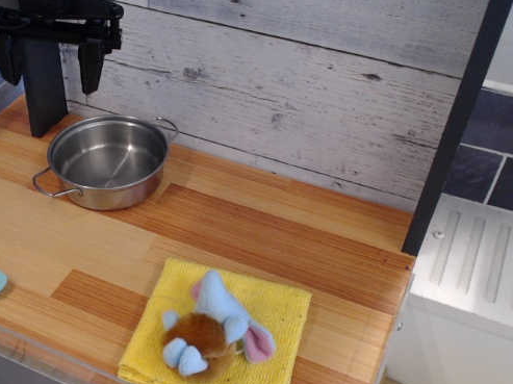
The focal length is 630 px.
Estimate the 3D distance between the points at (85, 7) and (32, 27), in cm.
4.1
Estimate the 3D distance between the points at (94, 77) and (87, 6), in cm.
5.0
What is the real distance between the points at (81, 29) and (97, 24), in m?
0.013
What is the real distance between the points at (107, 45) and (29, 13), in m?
0.056
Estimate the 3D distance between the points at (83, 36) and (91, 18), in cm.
1.8
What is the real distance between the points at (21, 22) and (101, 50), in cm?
5.8
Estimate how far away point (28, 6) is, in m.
0.408
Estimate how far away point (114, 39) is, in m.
0.433
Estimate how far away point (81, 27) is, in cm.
43.5
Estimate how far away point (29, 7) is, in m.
0.408
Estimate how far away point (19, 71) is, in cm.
47.1
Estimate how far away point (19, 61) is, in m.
0.468
